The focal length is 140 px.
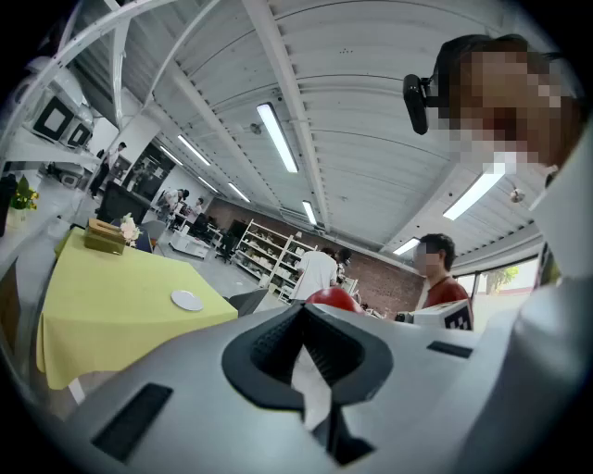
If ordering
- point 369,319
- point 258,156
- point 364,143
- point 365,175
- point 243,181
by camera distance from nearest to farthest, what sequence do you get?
point 369,319
point 364,143
point 365,175
point 258,156
point 243,181

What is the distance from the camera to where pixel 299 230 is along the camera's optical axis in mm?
5353

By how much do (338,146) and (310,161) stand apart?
1.699 ft

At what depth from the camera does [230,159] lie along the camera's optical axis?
360.7cm

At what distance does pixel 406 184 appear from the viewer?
1.864 metres

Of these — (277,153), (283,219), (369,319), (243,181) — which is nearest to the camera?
(369,319)

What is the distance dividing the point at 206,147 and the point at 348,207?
4.541m

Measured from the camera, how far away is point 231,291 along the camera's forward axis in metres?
2.780

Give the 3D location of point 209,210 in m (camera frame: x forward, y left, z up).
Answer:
(5.202, 3.684, 0.975)

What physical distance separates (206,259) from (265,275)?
6.606ft

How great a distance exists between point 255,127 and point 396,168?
2144 mm

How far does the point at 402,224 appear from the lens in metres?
2.696

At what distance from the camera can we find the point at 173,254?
2601mm

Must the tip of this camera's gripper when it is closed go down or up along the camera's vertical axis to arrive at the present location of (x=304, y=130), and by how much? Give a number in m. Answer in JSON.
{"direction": "up", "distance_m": 1.501}

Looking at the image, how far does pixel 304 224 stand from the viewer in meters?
5.188

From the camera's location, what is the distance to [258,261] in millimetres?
5047

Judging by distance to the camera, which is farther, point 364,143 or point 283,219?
point 283,219

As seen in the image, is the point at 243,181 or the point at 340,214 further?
the point at 243,181

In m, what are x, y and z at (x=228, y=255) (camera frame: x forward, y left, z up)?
(4.823, 2.598, -0.813)

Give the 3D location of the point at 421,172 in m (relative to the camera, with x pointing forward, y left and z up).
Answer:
(1.522, -1.743, 0.878)

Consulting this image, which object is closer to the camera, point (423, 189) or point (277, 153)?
point (423, 189)

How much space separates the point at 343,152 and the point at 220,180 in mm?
4762

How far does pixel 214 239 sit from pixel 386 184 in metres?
5.548

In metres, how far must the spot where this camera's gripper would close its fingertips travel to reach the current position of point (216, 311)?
0.715

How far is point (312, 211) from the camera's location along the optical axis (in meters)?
3.713

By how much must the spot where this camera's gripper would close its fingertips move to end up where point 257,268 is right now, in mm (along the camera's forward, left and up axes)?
(4928, 1564, -1221)

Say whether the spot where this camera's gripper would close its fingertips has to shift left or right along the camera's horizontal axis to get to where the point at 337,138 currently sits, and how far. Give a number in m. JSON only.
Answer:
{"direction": "right", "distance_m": 0.560}
